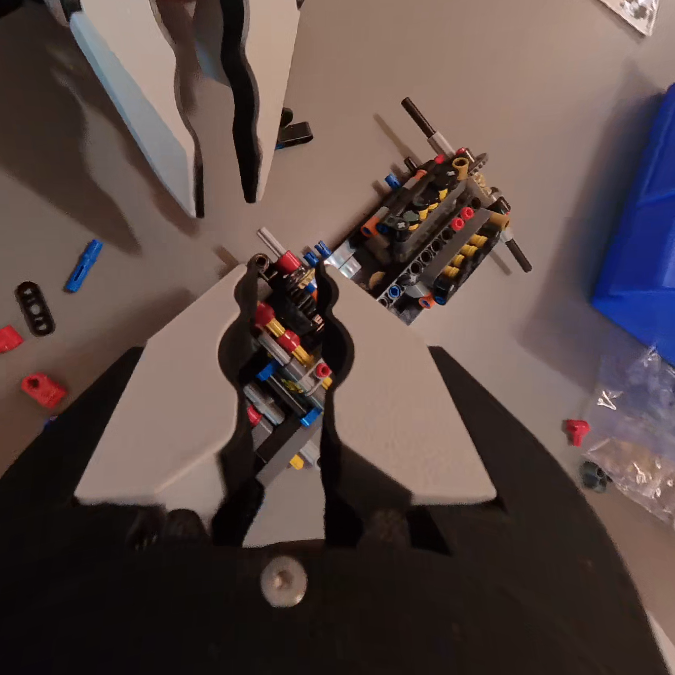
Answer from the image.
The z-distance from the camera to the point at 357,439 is 7.5 centimetres.
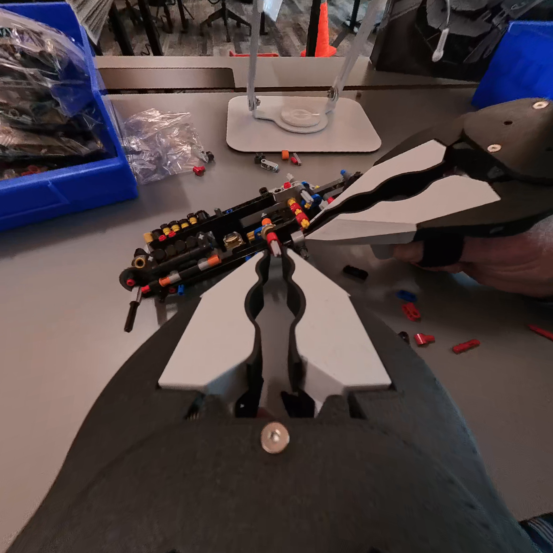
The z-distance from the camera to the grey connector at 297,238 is 15.5 centimetres.
